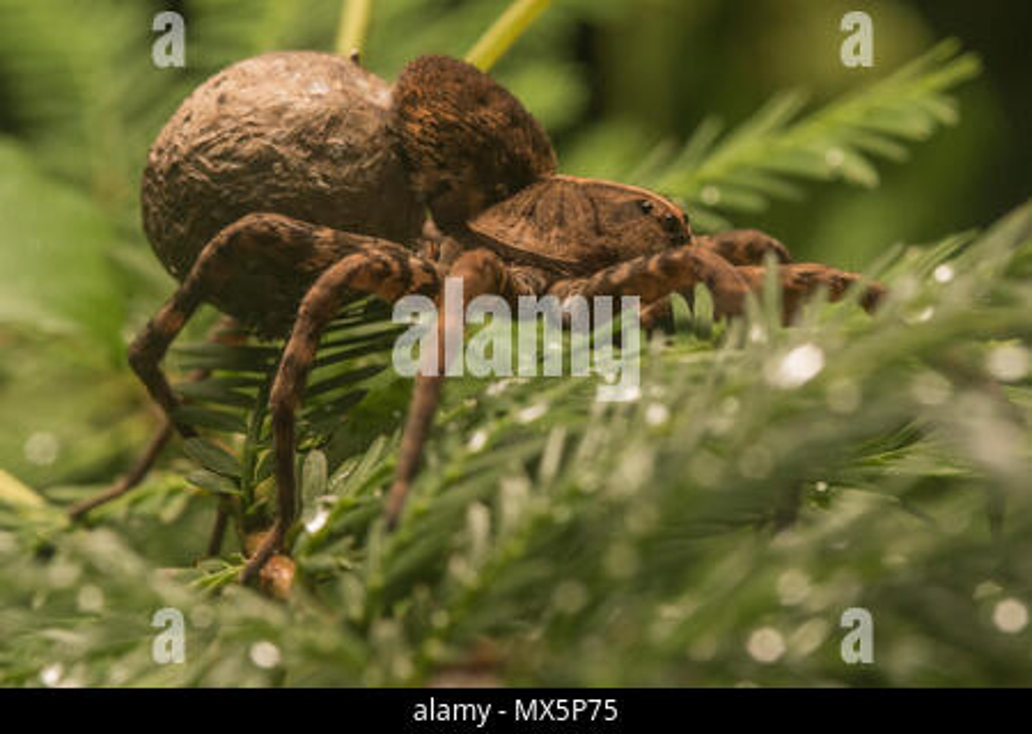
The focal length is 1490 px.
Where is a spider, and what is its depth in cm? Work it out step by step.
Location: (462, 239)
Edge pixels: (138, 336), (874, 287)
Apparent span = √((874 - 138)² + (336 - 287)²) = 738 px
Physical span ≈ 3.7 cm
Depth = focal length · physical span / apparent span = 1490 · 3.7 / 738 = 7.5 cm
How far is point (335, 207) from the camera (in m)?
0.073
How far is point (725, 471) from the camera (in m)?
0.050
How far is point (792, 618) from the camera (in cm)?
4.9
